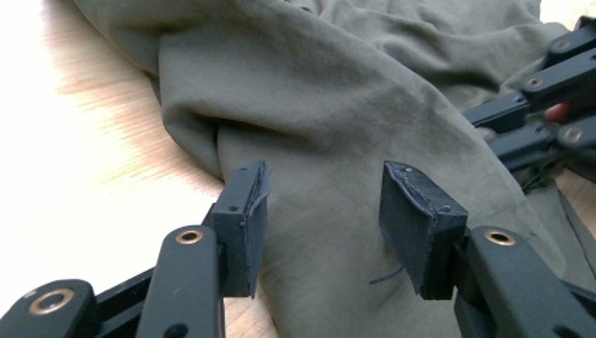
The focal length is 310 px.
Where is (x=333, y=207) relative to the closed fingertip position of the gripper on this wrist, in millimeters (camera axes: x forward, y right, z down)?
(1, 4, 7)

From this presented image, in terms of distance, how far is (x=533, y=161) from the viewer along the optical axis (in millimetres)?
138

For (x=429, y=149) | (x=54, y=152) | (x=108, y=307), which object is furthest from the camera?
(x=54, y=152)

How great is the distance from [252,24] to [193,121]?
48 millimetres

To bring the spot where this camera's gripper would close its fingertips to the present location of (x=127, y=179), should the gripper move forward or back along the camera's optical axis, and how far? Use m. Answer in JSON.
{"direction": "forward", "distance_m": 0.027}

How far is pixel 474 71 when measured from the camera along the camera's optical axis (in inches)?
8.62

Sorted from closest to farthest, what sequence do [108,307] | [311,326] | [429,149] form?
1. [108,307]
2. [311,326]
3. [429,149]

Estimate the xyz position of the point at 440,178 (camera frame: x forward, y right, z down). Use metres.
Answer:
(0.117, 0.055, 0.003)

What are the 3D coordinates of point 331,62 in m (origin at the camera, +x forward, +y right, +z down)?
(0.112, 0.012, -0.039)

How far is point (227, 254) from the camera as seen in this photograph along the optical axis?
7.1cm

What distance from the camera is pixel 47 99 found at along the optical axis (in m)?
0.154

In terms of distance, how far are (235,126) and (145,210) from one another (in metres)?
0.055

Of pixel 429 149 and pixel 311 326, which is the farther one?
pixel 429 149

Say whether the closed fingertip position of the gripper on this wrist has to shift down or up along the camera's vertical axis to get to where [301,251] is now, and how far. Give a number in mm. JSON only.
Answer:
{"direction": "down", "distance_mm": 22}

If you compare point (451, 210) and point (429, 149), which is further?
point (429, 149)

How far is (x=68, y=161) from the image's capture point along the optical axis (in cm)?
13.9

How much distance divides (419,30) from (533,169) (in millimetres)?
124

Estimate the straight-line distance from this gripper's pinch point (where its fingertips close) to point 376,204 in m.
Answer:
0.020

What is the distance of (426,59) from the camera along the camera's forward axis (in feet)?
0.694

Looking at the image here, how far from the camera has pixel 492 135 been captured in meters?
0.147

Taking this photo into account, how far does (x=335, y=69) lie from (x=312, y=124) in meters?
0.022

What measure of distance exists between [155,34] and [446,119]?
0.138 m

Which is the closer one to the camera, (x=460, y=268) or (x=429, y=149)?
(x=460, y=268)

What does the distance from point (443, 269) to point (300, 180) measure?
0.198ft

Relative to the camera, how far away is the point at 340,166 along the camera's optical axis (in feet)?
0.385

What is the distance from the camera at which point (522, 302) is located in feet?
0.162

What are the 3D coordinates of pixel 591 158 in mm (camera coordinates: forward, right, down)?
(127, 122, -5)
